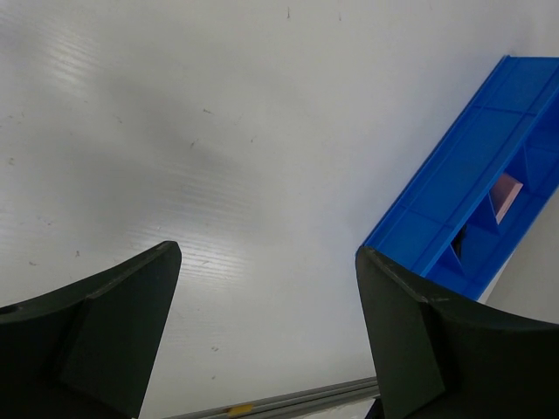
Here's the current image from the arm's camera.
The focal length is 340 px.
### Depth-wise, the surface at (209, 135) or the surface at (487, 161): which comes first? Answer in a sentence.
The surface at (209, 135) is in front.

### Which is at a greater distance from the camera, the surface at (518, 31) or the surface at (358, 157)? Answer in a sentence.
The surface at (518, 31), it's more distant.

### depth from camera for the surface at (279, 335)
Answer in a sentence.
The camera is 40 centimeters from the surface at (279, 335).

